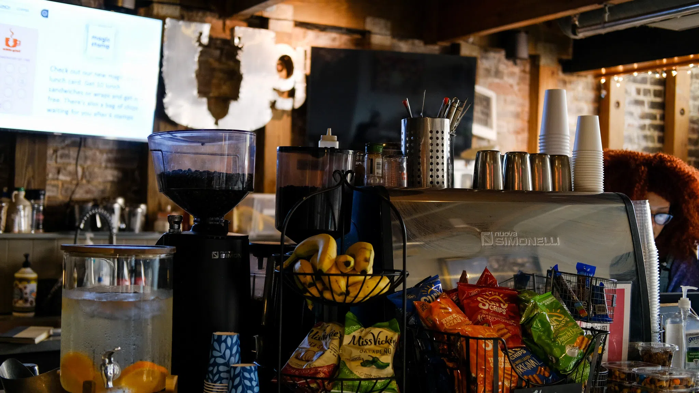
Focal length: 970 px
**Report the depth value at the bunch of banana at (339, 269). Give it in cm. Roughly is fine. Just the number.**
184

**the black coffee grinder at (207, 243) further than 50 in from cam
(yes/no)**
Yes

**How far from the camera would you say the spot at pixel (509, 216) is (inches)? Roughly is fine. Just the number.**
91

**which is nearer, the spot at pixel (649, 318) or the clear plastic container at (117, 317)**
clear plastic container at (117, 317)

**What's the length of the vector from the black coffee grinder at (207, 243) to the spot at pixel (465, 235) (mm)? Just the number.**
600

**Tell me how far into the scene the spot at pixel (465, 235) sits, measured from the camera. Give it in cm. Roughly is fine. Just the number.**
224

